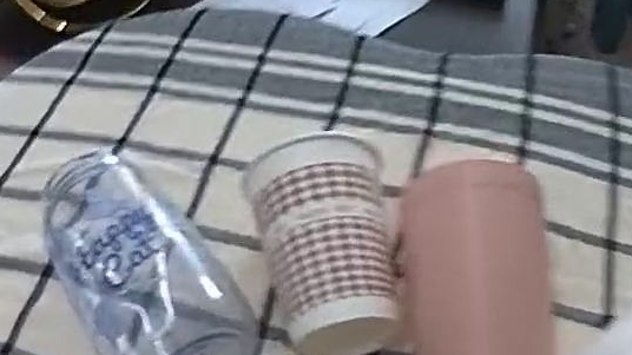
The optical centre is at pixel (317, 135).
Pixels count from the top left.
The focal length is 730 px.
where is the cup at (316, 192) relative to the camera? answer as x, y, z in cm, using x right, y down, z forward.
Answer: (-0.6, 1.7, 33.5)
